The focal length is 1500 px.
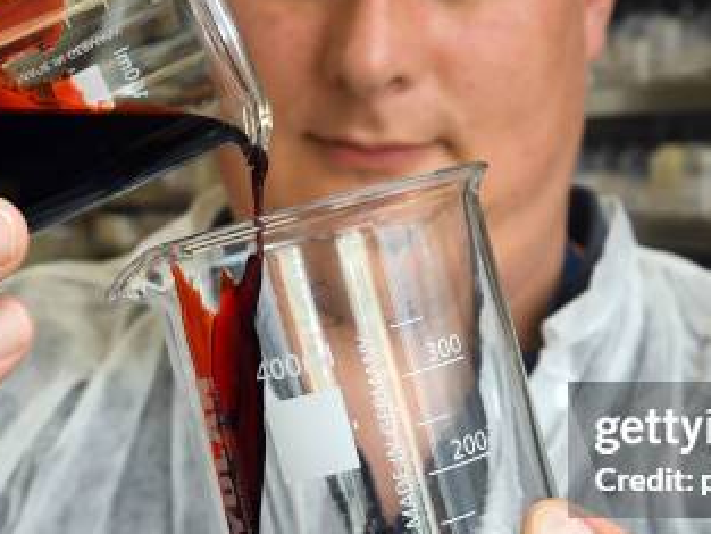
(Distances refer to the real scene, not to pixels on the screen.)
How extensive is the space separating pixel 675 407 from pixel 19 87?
0.64 meters

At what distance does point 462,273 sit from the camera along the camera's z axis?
2.67 feet

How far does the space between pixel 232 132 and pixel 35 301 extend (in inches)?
33.1

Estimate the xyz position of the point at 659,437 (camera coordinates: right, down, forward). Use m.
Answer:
(0.24, 0.13, 1.15)

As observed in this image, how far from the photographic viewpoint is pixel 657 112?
11.7 feet

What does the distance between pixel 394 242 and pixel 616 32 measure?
3106 mm

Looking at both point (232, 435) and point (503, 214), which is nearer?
point (232, 435)

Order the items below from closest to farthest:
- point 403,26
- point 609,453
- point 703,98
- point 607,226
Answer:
point 609,453, point 403,26, point 607,226, point 703,98

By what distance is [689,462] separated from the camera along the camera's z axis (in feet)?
3.65

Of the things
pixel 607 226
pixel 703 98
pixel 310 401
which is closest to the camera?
pixel 310 401

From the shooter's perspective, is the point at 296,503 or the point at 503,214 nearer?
the point at 296,503

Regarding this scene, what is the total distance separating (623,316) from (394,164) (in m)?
0.36

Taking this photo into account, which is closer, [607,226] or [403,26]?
[403,26]

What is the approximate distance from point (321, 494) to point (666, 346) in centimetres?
89

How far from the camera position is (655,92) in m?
3.52

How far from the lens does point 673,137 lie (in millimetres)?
3833

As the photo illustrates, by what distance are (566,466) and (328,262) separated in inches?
18.7

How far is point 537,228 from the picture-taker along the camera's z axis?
5.05 feet

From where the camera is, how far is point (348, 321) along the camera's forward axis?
30.2 inches

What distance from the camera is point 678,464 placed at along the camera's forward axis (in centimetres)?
112

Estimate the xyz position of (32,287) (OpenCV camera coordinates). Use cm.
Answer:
(-36, 2, 168)

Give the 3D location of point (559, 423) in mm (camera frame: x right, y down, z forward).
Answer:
(189, 145, 1376)

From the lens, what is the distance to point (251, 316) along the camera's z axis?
782mm
